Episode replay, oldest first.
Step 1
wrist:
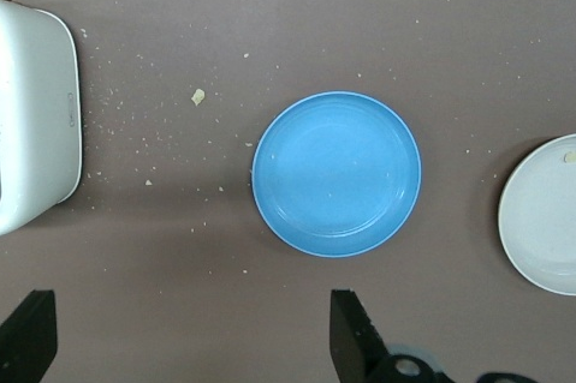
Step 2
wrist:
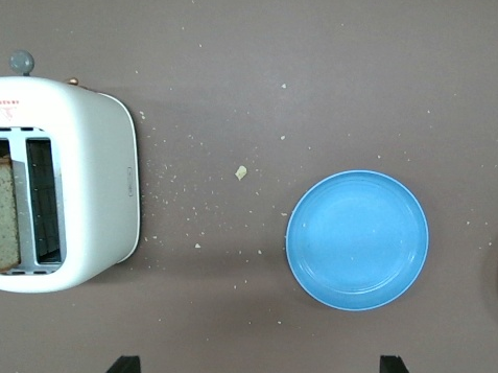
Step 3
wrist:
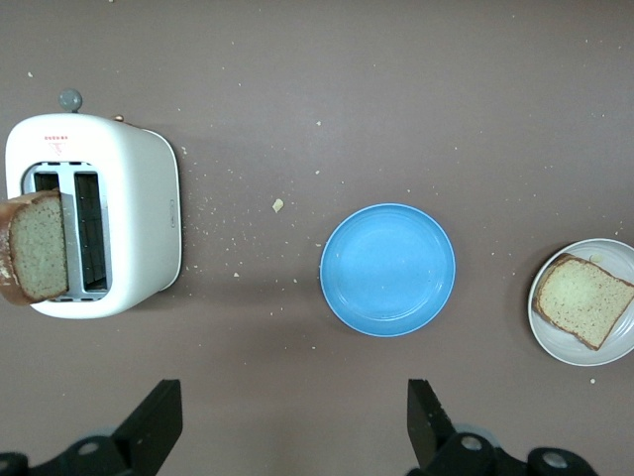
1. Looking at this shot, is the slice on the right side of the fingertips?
no
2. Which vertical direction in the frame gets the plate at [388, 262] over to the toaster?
up
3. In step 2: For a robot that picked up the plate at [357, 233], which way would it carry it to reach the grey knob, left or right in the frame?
left
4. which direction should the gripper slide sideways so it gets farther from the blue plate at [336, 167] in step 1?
left
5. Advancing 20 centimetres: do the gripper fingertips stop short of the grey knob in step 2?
yes
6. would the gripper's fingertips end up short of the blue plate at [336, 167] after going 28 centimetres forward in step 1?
yes
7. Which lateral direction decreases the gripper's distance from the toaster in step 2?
left
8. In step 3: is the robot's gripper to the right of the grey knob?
yes
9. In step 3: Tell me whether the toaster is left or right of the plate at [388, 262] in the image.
left
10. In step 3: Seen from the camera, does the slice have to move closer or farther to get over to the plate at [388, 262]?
farther
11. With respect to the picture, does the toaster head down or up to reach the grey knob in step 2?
up
